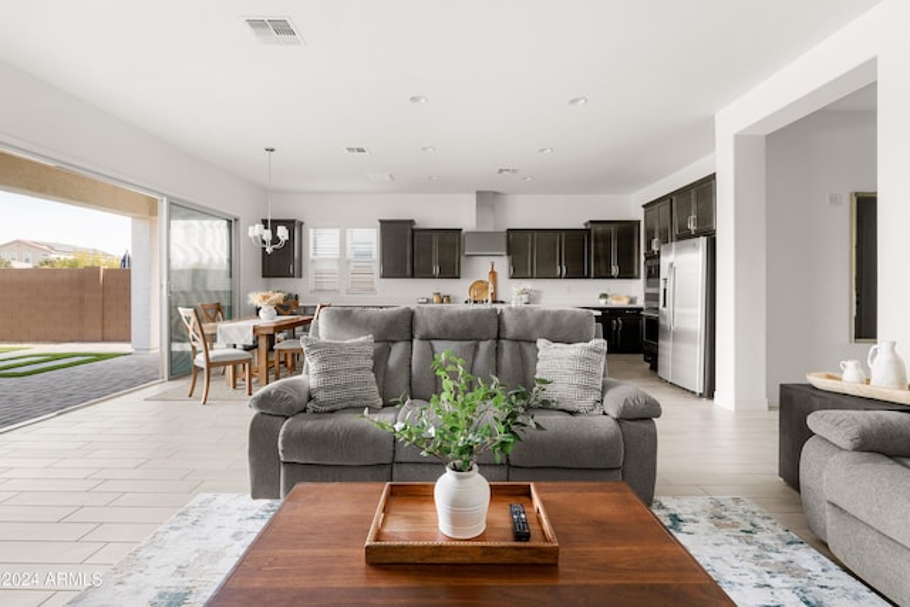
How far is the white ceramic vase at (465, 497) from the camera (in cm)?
143.0
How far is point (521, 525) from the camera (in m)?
1.460
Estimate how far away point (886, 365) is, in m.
2.531
